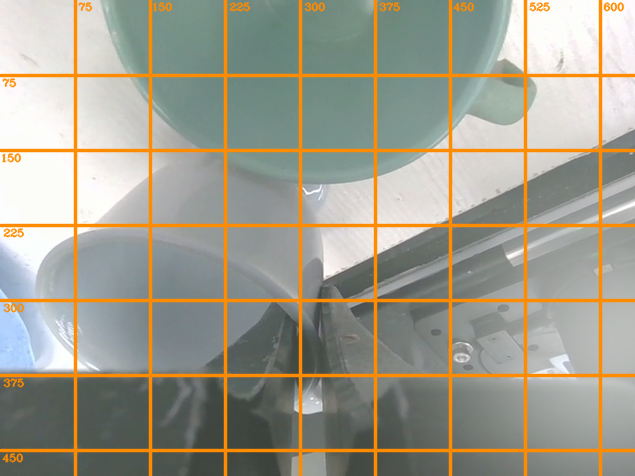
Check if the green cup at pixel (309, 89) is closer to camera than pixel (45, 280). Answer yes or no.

no

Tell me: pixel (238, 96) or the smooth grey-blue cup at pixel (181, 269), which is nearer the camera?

Comparing how far pixel (238, 96) and the smooth grey-blue cup at pixel (181, 269) are from the camera, the nearer is pixel (238, 96).

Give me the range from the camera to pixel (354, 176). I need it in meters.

Pixel (354, 176) is at a depth of 0.12m.

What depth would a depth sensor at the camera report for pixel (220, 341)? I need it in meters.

In camera coordinates, pixel (220, 341) has a depth of 0.16m.

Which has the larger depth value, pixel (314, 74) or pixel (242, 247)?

Of the pair pixel (314, 74) and pixel (242, 247), the one farther out is pixel (314, 74).

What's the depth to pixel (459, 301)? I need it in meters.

Pixel (459, 301) is at a depth of 0.23m.

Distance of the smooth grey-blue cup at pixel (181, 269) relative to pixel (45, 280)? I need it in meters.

Straight-line distance, pixel (45, 280) to the smooth grey-blue cup at pixel (181, 269): 0.05m.

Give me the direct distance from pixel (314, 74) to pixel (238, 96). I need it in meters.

In the real scene, pixel (314, 74) and pixel (238, 96) are separated by 0.03m, point to point.

